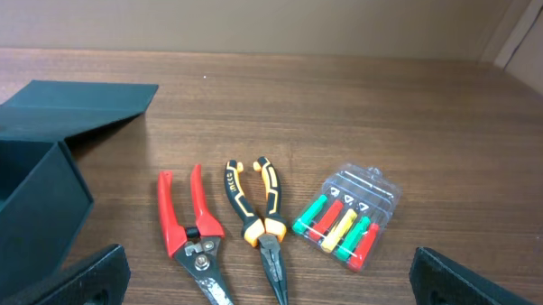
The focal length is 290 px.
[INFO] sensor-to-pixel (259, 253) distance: 26.2 cm
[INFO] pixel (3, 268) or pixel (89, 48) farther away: Pixel (89, 48)
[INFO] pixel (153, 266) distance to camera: 24.6 cm
